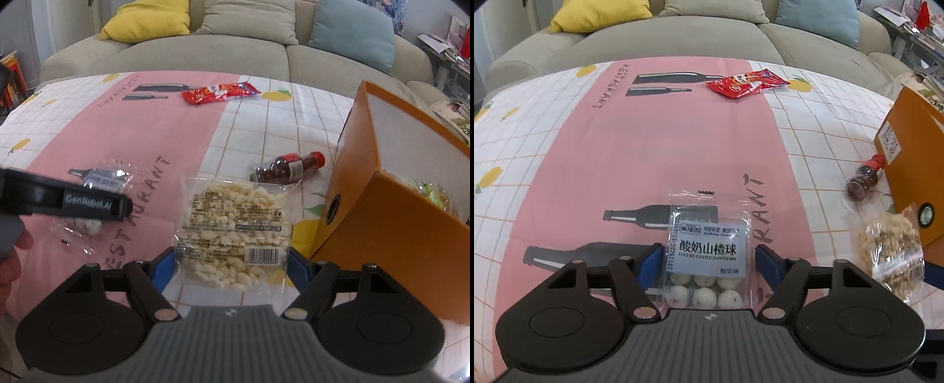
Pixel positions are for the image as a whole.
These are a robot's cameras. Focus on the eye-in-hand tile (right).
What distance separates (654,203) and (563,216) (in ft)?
0.30

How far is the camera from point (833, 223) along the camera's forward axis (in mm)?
186

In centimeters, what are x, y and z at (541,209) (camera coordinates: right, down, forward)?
(-16.9, 1.3, 17.2)

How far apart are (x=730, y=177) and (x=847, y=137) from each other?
0.20m

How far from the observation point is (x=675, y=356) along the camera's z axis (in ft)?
0.14

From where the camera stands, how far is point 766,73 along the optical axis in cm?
33.8

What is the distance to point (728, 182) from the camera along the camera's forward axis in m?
0.20

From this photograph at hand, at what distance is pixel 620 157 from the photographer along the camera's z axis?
0.21 meters

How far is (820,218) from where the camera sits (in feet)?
0.62

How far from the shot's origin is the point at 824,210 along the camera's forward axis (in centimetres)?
19.3

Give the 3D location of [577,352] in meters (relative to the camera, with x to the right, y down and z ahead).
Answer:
(-0.034, 0.040, 0.038)

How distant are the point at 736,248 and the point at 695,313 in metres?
0.09

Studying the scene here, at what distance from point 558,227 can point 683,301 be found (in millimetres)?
133

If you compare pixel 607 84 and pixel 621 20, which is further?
pixel 621 20

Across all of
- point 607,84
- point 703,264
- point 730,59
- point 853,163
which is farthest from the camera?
point 730,59

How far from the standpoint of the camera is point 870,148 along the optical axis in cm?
26.2

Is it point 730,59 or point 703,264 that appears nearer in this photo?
point 703,264
